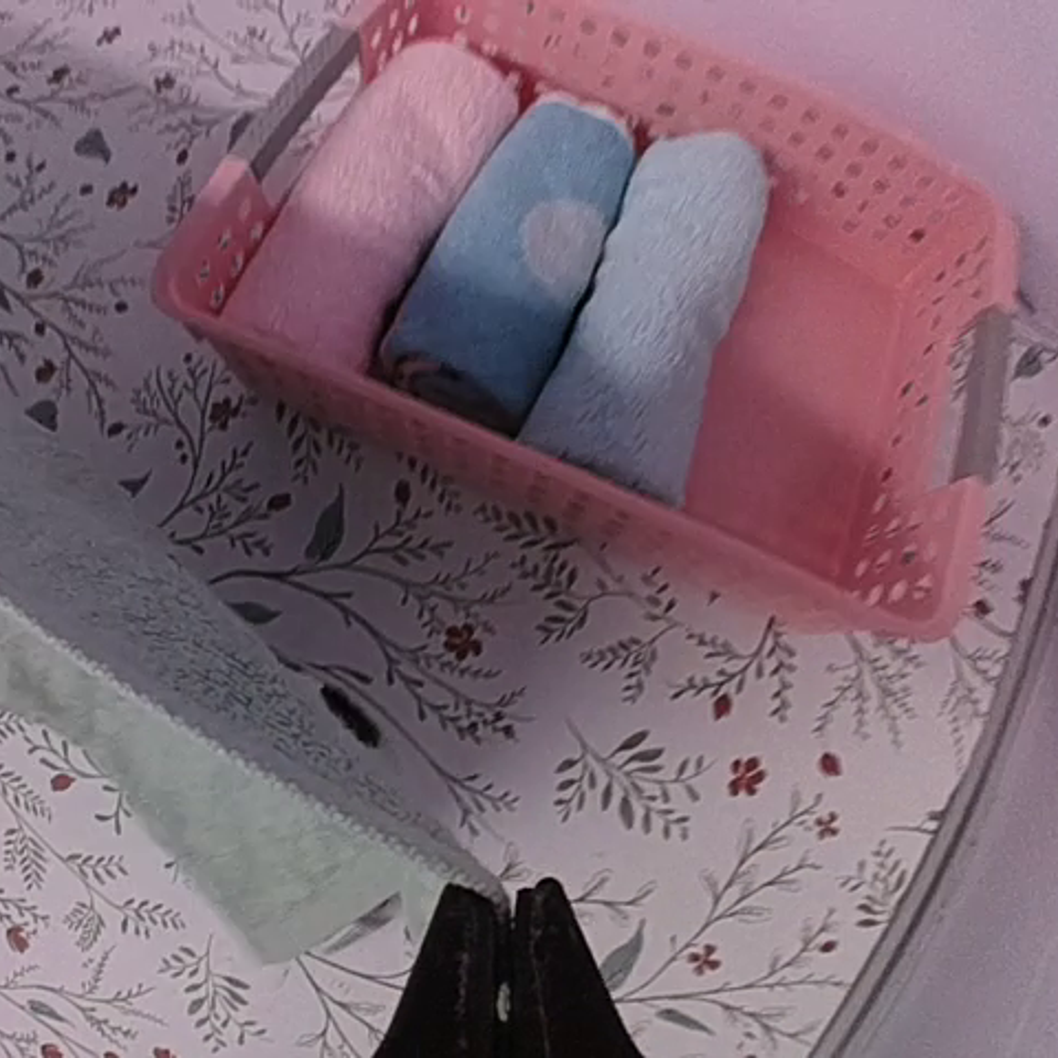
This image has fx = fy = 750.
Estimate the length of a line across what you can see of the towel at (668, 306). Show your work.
Actual size ≈ 5.3 cm
Edge pixels: (596, 276), (726, 330)
Apparent size = √((726 - 596)² + (330 - 276)²) = 141 px
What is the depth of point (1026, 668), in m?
0.31
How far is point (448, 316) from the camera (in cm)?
25.7
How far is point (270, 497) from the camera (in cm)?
29.4
